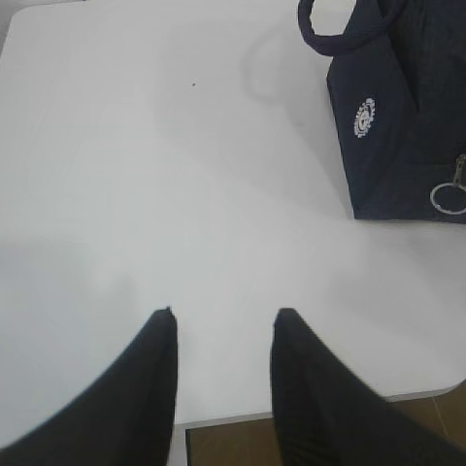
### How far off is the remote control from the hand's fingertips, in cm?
I don't see the remote control anywhere in the frame.

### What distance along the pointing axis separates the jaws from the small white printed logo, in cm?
34.3 cm from the fingertips.

